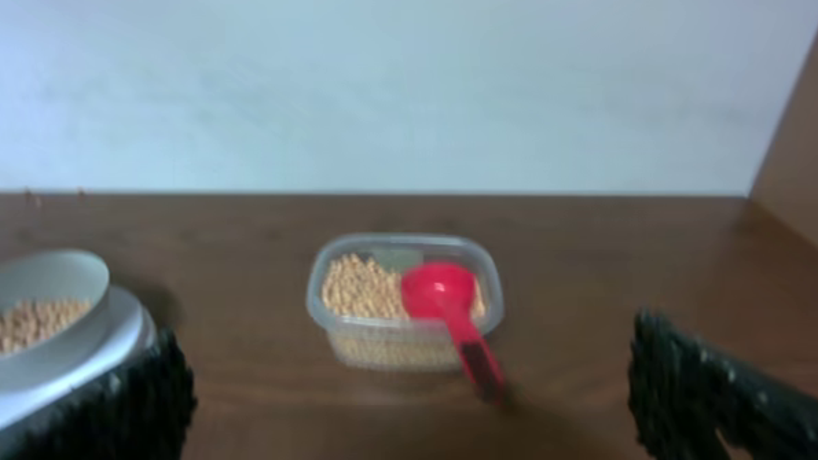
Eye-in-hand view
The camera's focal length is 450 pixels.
- fingertip distance (the bowl near (54, 275)): 40.6 cm
- the scoop near (439, 282) distance from fingertips: 30.2 cm
